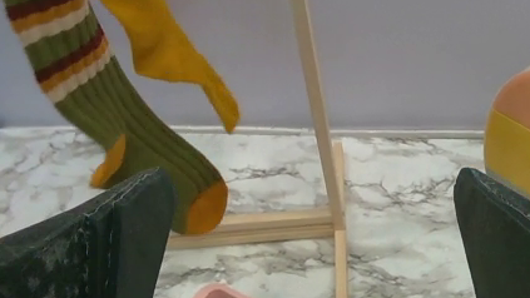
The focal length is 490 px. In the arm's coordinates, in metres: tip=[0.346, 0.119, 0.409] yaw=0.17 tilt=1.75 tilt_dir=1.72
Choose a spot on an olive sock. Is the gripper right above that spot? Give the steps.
Olive sock: pixel (69, 69)
Spot straight below the gripper: below the image
Offset right in the image ≈ -0.190 m
Offset up in the image ≈ 0.191 m
Image right, in the arm's axes = (cos(yaw), sin(yaw)) = (cos(0.17), sin(0.17)) = (0.986, 0.169)
Image up, in the arm's axes = (-sin(yaw), cos(yaw)) = (-0.169, 0.986)
Move = offset right · image right + offset up · image up = -0.190 · (0.986, 0.169) + 0.191 · (-0.169, 0.986) = (-0.220, 0.156) m
Target = tip + move = (0.346, 0.119) + (-0.220, 0.156) = (0.126, 0.275) m
Length of the move = √((-0.220)² + 0.156²) = 0.270 m
Lined up (within 0.02 m)? 0.270 ≥ 0.02, so no
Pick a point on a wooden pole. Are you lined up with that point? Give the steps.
Wooden pole: pixel (300, 25)
Spot straight below the gripper: below the image
Offset right in the image ≈ -0.028 m
Offset up in the image ≈ 0.247 m
Image right, in the arm's axes = (cos(yaw), sin(yaw)) = (cos(0.17), sin(0.17)) = (0.986, 0.169)
Image up, in the arm's axes = (-sin(yaw), cos(yaw)) = (-0.169, 0.986)
Move = offset right · image right + offset up · image up = -0.028 · (0.986, 0.169) + 0.247 · (-0.169, 0.986) = (-0.069, 0.239) m
Target = tip + move = (0.346, 0.119) + (-0.069, 0.239) = (0.277, 0.358) m
Length of the move = √((-0.069)² + 0.239²) = 0.249 m
Lined up (within 0.02 m)? 0.249 ≥ 0.02, so no
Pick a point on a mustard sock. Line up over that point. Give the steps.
Mustard sock: pixel (158, 20)
Spot straight below the gripper: below the image
Offset right in the image ≈ -0.178 m
Offset up in the image ≈ 0.338 m
Image right, in the arm's axes = (cos(yaw), sin(yaw)) = (cos(0.17), sin(0.17)) = (0.986, 0.169)
Image up, in the arm's axes = (-sin(yaw), cos(yaw)) = (-0.169, 0.986)
Move = offset right · image right + offset up · image up = -0.178 · (0.986, 0.169) + 0.338 · (-0.169, 0.986) = (-0.233, 0.303) m
Target = tip + move = (0.346, 0.119) + (-0.233, 0.303) = (0.113, 0.422) m
Length of the move = √((-0.233)² + 0.303²) = 0.382 m
Lined up already (within 0.02 m)? 0.382 ≥ 0.02, so no
